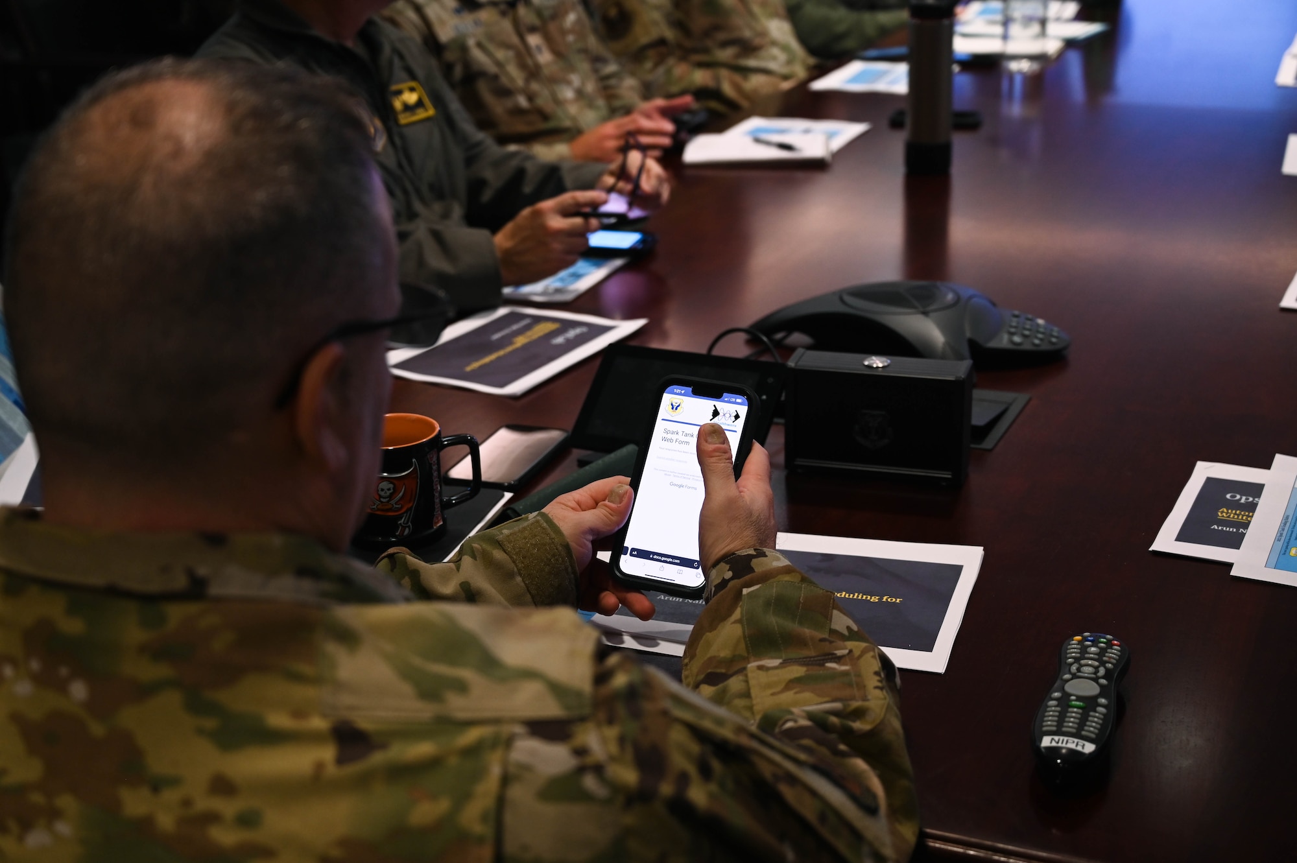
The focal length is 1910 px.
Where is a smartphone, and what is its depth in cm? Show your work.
Pixel: (678, 484)
Opposite edges: (644, 587), (709, 382)
Size in the image = √((709 - 644)² + (587 - 382)²) = 215 px
Actual size ≈ 16.2 cm
Distance = focal length × actual size / size in the image = 1910 × 16.2 / 215 = 143.9 cm
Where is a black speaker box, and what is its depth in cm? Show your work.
Pixel: (879, 416)
Opposite edges: (785, 408), (969, 424)
Size in the image = √((969 - 785)² + (424 - 408)²) = 185 px
Actual size ≈ 15.2 cm
Distance = focal length × actual size / size in the image = 1910 × 15.2 / 185 = 156.9 cm
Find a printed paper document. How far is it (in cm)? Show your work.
Pixel: (864, 589)
Opposite edges: (591, 620), (973, 581)
Size in the image = √((973 - 591)² + (620 - 581)²) = 384 px
Actual size ≈ 28.4 cm
Distance = focal length × actual size / size in the image = 1910 × 28.4 / 384 = 141.3 cm
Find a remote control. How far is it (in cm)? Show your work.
Pixel: (1080, 704)
Opposite edges: (1057, 775), (1102, 634)
Size in the image = √((1102 - 1057)² + (775 - 634)²) = 148 px
Actual size ≈ 9.6 cm
Distance = focal length × actual size / size in the image = 1910 × 9.6 / 148 = 123.9 cm
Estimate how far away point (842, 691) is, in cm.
121.2
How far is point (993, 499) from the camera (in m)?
1.535
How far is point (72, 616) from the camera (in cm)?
102.5
